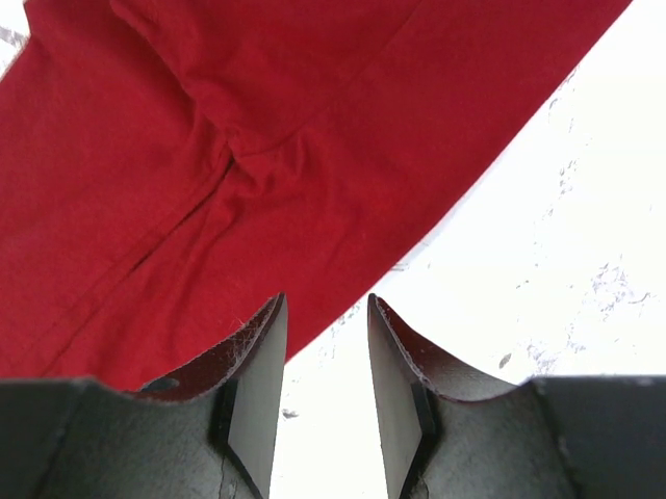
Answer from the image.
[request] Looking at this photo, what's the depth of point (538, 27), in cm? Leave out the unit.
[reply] 21.0
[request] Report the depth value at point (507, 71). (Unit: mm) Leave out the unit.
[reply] 216
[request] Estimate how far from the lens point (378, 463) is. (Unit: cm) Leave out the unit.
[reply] 29.5
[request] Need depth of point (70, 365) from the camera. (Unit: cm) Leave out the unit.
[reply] 26.3
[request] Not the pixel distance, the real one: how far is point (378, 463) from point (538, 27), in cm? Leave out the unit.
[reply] 29.5
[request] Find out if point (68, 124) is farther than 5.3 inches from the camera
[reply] Yes
